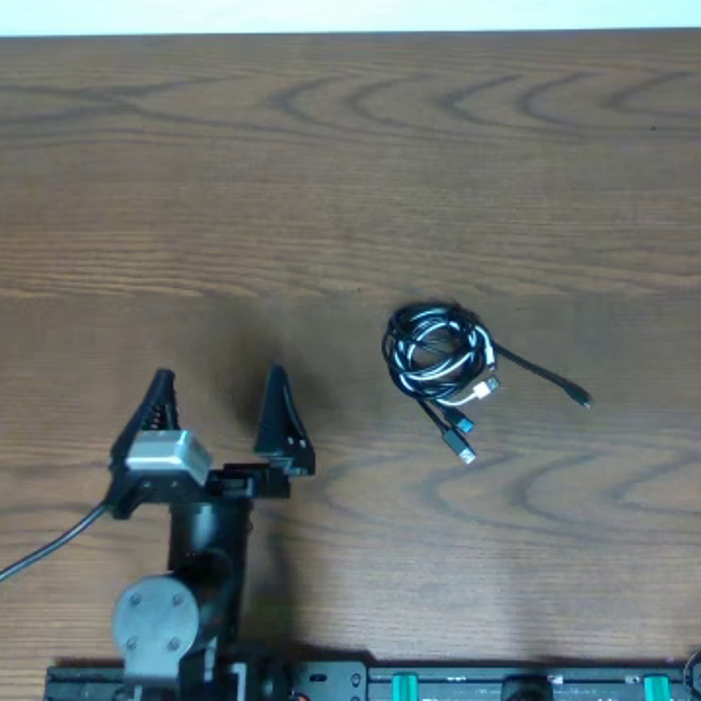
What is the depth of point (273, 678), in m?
0.70
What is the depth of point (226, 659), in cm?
64.8
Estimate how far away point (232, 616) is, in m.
0.64
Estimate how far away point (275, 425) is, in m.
0.65
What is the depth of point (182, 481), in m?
0.64
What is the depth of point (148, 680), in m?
0.55
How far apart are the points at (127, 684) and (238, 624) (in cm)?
10.7
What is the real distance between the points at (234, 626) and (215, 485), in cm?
10.3
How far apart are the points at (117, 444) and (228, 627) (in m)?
0.16
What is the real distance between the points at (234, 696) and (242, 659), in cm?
3.2
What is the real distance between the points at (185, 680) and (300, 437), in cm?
19.3
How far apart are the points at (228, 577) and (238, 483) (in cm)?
6.8
